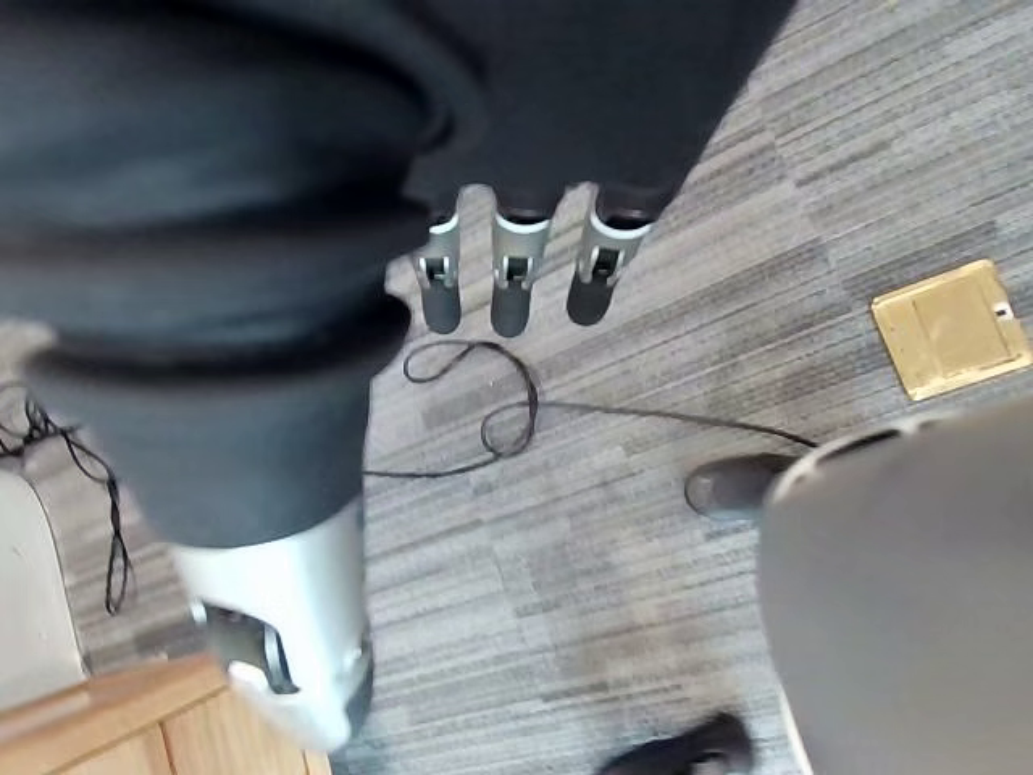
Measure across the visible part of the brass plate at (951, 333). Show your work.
Actual size ≈ 12.2 cm
Edge pixels: (931, 278), (970, 384)
Size in the image = √((970 − 931)² + (384 − 278)²) = 113 px
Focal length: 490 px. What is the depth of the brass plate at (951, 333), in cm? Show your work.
Depth = focal length × actual size / size in the image = 490 × 12.2 / 113 = 52.9 cm
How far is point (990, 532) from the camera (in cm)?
7.7
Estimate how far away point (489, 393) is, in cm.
70.5
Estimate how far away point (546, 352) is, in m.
0.678
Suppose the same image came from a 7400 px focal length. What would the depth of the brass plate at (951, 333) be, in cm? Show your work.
Depth = focal length × actual size / size in the image = 7400 × 12.2 / 113 = 798.9 cm
